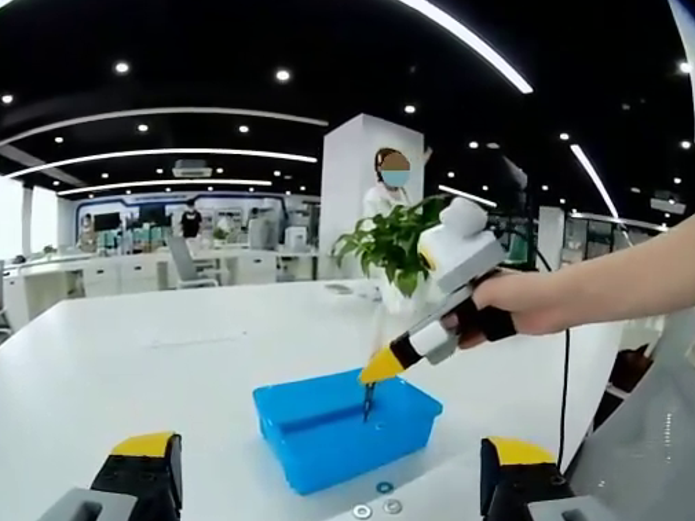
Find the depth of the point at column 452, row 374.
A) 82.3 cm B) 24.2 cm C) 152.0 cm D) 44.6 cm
D
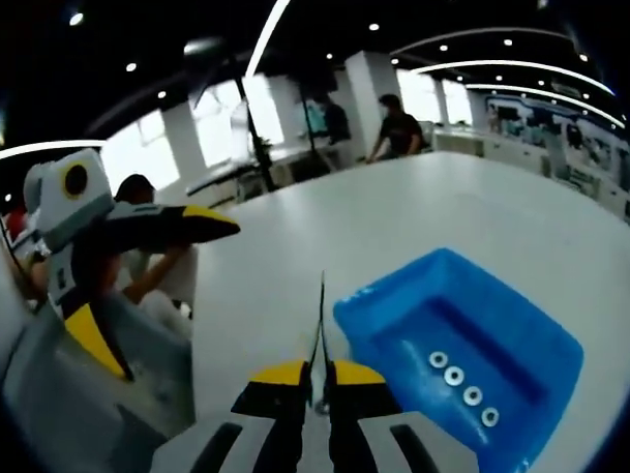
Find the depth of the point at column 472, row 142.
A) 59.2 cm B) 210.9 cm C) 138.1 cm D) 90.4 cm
B
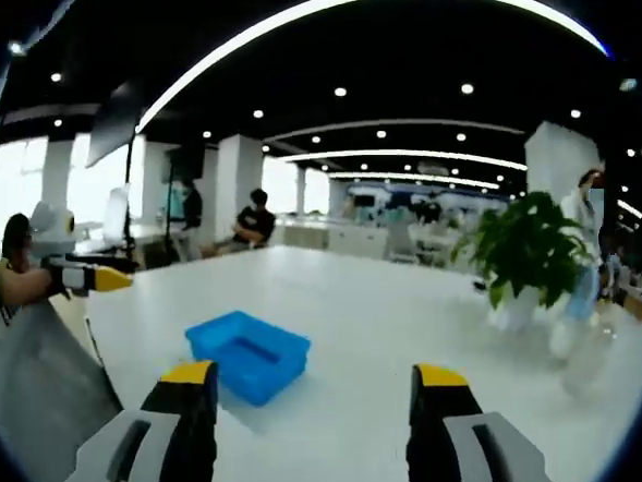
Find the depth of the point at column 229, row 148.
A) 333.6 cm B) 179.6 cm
A
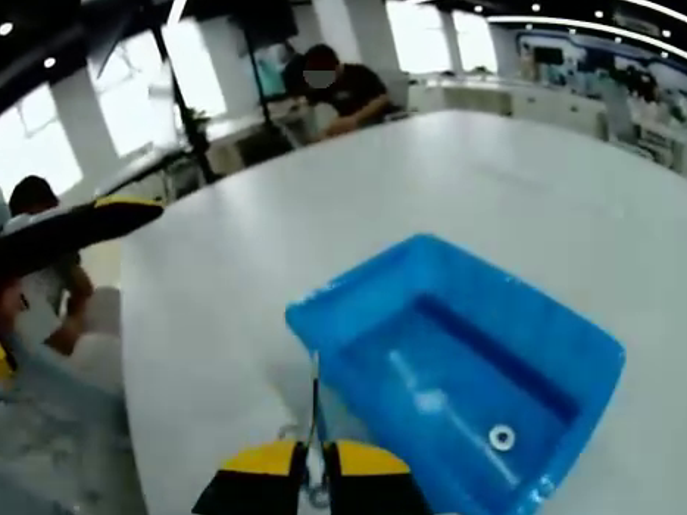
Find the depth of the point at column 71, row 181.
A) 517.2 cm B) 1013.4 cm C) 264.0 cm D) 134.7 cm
C
